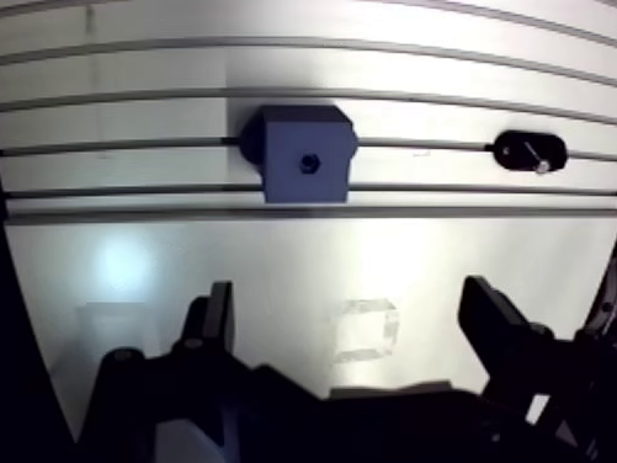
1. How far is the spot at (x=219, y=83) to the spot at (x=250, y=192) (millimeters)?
I get 119 mm.
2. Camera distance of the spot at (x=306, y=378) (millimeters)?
Its depth is about 608 mm.
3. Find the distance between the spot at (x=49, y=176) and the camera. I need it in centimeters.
Roughly 44.1 cm from the viewpoint.
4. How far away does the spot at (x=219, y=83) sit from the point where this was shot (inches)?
16.9 in.
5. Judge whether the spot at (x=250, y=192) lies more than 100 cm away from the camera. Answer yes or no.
no
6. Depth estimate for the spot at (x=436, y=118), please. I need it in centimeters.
It's 47.8 cm away.
